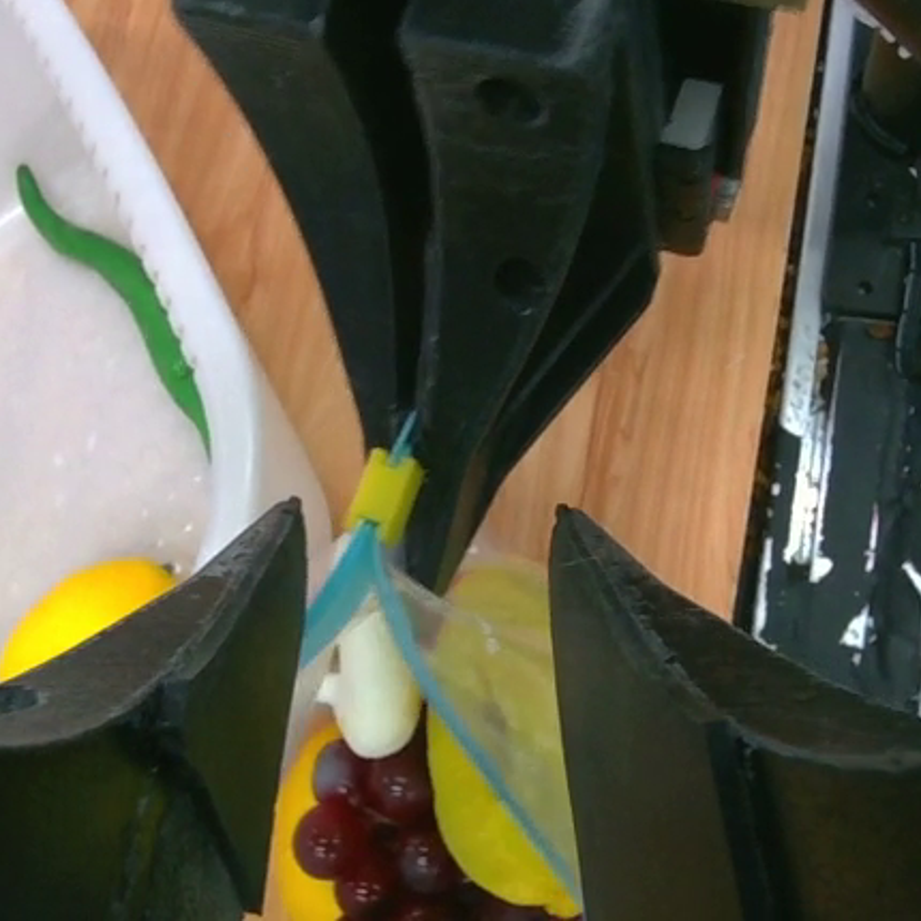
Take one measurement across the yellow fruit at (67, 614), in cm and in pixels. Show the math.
Real size: about 6.8 cm
Opposite edges: (3, 653), (153, 563)
Apparent size = sqrt((153 - 3)^2 + (653 - 563)^2) = 175 px
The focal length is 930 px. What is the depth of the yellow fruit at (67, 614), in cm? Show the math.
Distance from the camera = focal length * real size / apparent size = 930 * 6.8 / 175 = 36.1 cm
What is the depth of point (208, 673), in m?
0.09
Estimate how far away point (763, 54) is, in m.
0.14
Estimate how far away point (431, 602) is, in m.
0.18
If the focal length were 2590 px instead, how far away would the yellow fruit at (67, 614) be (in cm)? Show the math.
Distance from the camera = focal length * real size / apparent size = 2590 * 6.8 / 175 = 100.6 cm
